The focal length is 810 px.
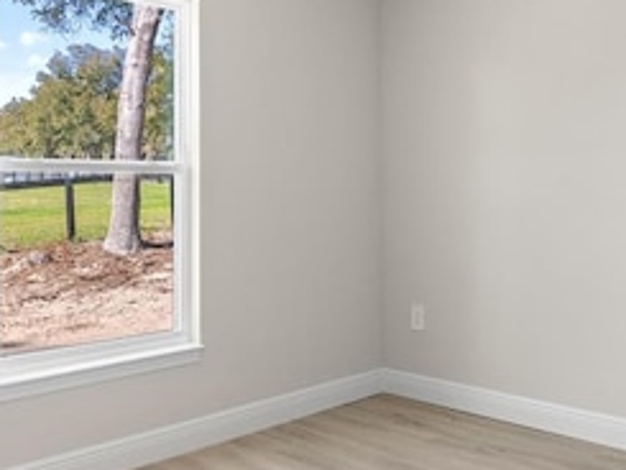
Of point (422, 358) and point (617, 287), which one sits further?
point (422, 358)

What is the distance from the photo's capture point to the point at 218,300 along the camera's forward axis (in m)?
3.77

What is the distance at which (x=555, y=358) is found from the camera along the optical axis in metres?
3.82

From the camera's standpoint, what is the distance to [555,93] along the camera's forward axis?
3739 millimetres

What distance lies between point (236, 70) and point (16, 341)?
4.98ft

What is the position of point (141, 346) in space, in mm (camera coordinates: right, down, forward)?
(-733, 467, 3594)

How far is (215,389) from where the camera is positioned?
3773 millimetres

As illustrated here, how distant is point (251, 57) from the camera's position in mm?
3842

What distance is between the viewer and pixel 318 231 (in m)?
4.20

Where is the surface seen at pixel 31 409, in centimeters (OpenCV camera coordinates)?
(-104, 64, 314)

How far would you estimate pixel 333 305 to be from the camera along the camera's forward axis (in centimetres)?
430

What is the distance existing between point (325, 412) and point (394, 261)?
89 centimetres

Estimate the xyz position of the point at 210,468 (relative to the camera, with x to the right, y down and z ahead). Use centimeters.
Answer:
(-41, 94, 343)

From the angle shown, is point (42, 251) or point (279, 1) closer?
point (42, 251)

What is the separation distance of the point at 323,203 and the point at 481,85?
101cm

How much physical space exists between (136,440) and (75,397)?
344mm

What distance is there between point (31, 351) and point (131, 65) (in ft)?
4.09

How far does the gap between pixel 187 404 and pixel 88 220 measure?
92 cm

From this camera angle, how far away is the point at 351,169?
4352 mm

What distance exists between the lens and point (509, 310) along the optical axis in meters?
3.99
